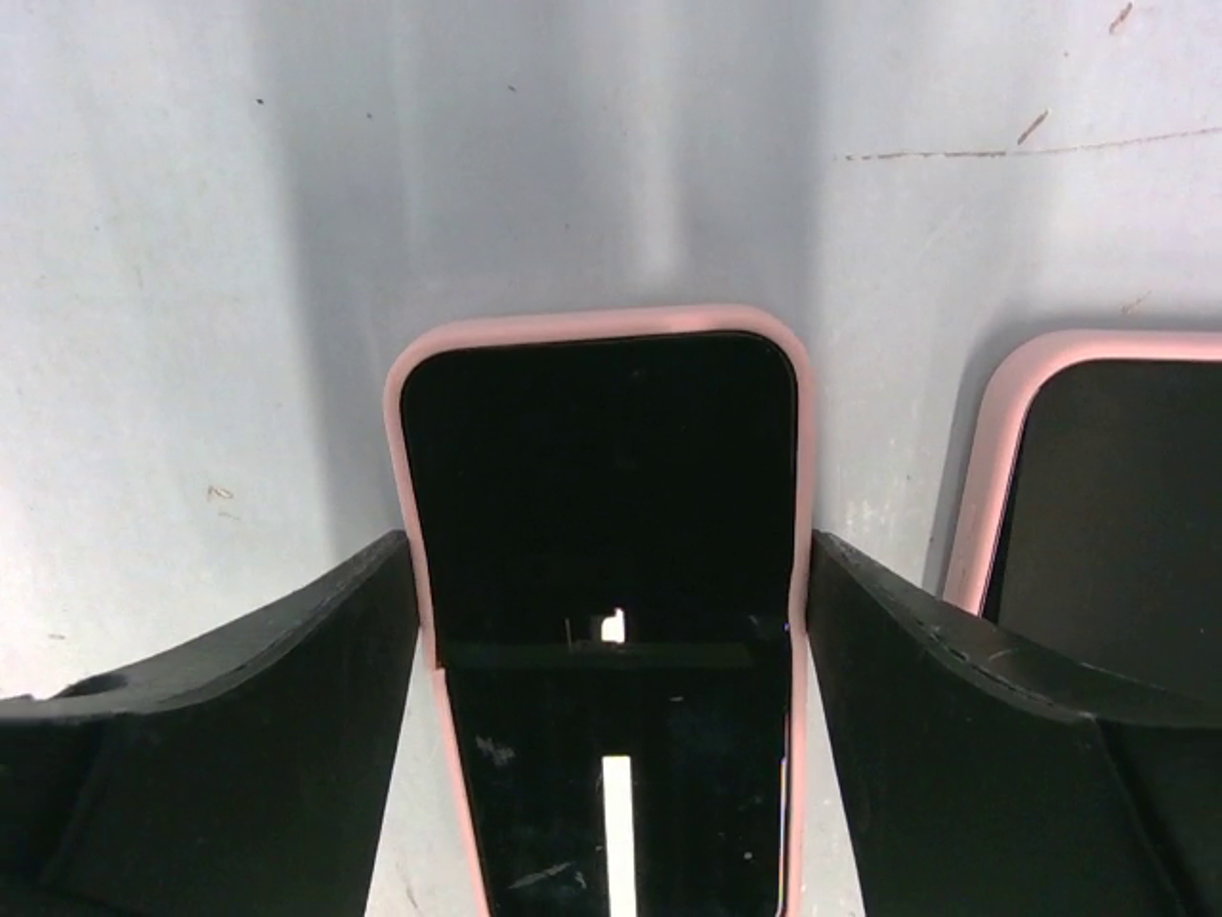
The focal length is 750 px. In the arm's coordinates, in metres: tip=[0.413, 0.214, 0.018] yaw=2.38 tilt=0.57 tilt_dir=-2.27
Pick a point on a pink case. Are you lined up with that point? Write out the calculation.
Pink case: pixel (684, 319)
Where the gripper would land: (613, 548)
Offset right in the picture ≈ 0.013 m
Offset up in the picture ≈ 0.046 m
Picture right, in the arm's axes = (cos(yaw), sin(yaw)) = (cos(2.38), sin(2.38)) = (-0.724, 0.690)
Picture up, in the arm's axes = (-sin(yaw), cos(yaw)) = (-0.690, -0.724)
Move = offset right × picture right + offset up × picture up = 0.013 × (-0.724, 0.690) + 0.046 × (-0.690, -0.724) = (-0.041, -0.024) m
New position = tip + move = (0.413, 0.214) + (-0.041, -0.024) = (0.372, 0.190) m
Length of the move = √((-0.041)² + (-0.024)²) = 0.048 m
Lined up (within 0.02 m)? 0.048 ≥ 0.02, so no
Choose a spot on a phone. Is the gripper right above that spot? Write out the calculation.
Phone: pixel (604, 469)
Where the gripper would land: (613, 548)
Offset right in the picture ≈ -0.001 m
Offset up in the picture ≈ 0.020 m
Picture right, in the arm's axes = (cos(yaw), sin(yaw)) = (cos(2.38), sin(2.38)) = (-0.724, 0.690)
Picture up, in the arm's axes = (-sin(yaw), cos(yaw)) = (-0.690, -0.724)
Move = offset right × picture right + offset up × picture up = -0.001 × (-0.724, 0.690) + 0.020 × (-0.690, -0.724) = (-0.013, -0.015) m
New position = tip + move = (0.413, 0.214) + (-0.013, -0.015) = (0.400, 0.199) m
Length of the move = √((-0.013)² + (-0.015)²) = 0.01985 m
Lined up (within 0.02 m)? 0.01985 < 0.02, so yes
